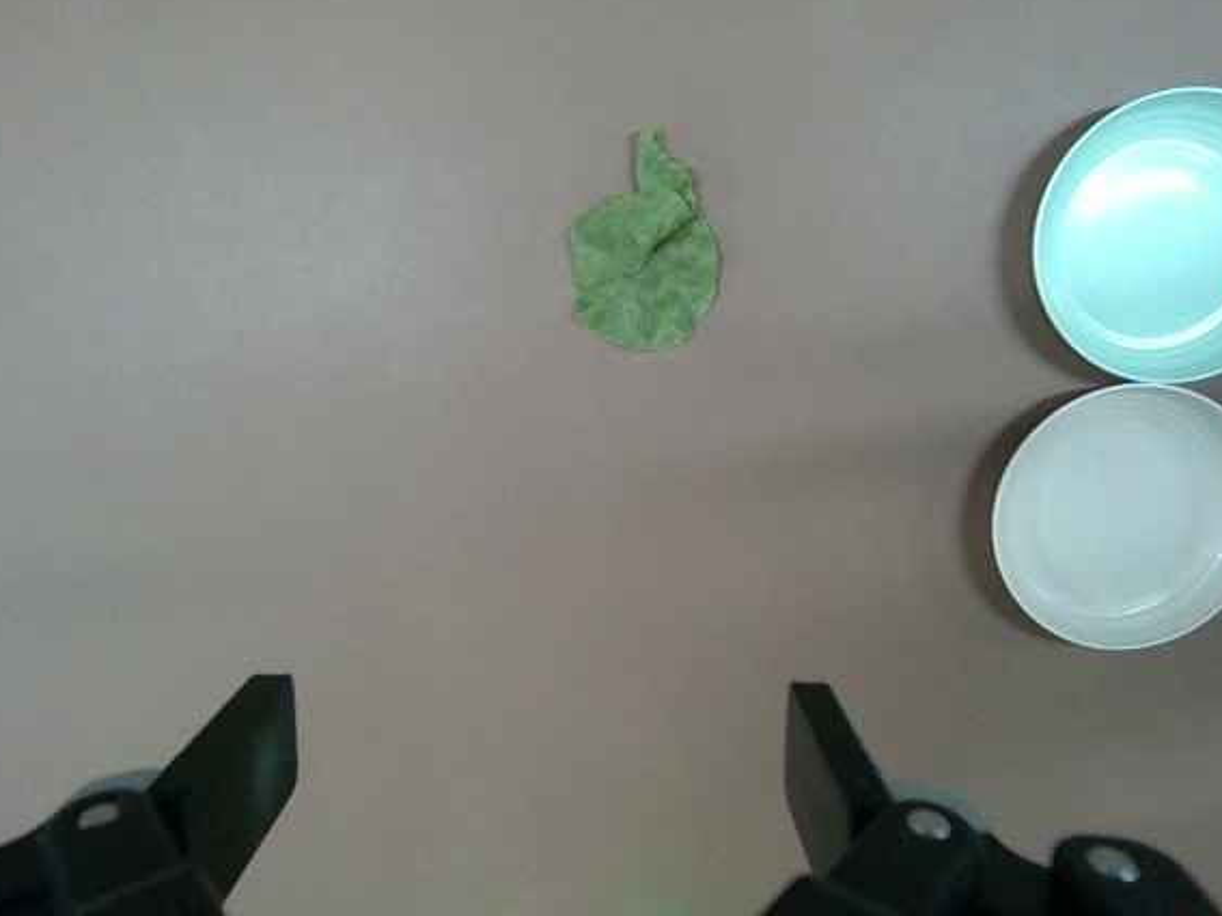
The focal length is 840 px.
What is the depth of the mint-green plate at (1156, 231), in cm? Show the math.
Real size: about 19.3 cm
Edge pixels: (1155, 93), (1155, 380)
Apparent size = 380 - 93 = 287 px
Depth = focal length * real size / apparent size = 840 * 19.3 / 287 = 56.5 cm
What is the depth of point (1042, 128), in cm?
57.6
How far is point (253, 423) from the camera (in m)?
0.616
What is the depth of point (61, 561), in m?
0.634
